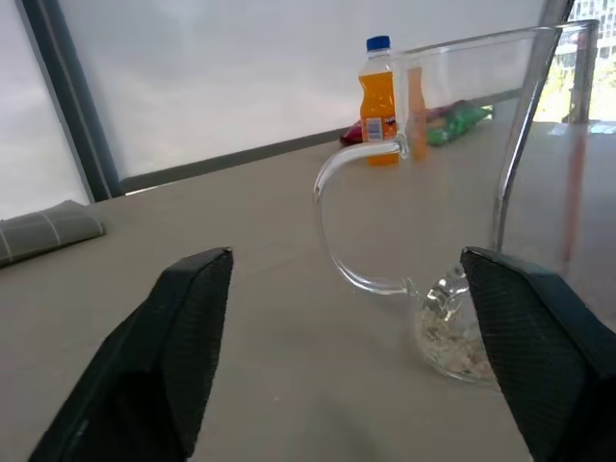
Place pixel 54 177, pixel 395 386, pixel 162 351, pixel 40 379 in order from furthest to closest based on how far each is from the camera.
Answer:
pixel 54 177 > pixel 40 379 > pixel 395 386 > pixel 162 351

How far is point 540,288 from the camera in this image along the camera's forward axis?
0.071m

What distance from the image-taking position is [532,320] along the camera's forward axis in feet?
0.230

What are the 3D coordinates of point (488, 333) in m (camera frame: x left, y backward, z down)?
(-0.042, -0.088, 0.023)

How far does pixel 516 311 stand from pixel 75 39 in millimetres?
772

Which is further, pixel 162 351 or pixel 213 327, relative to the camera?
pixel 213 327

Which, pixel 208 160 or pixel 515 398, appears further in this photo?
pixel 208 160

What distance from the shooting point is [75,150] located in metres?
0.664

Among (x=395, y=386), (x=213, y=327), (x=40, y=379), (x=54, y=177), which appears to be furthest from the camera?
(x=54, y=177)

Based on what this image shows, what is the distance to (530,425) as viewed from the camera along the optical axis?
71 mm

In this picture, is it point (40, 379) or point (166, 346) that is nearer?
point (166, 346)

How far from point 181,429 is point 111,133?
737 mm

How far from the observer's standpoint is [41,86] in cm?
62.2

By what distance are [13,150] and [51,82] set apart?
0.424ft

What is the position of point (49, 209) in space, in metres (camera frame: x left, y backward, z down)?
(0.281, -0.410, -0.026)

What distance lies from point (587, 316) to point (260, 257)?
239 mm

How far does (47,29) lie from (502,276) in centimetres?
77.0

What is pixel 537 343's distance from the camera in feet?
0.225

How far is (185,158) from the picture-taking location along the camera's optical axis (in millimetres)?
761

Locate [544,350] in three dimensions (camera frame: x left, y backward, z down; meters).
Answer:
(-0.042, -0.067, 0.021)

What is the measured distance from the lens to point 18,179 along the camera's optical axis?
0.627 metres

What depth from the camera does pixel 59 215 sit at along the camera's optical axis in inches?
15.59

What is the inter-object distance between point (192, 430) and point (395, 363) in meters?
0.109
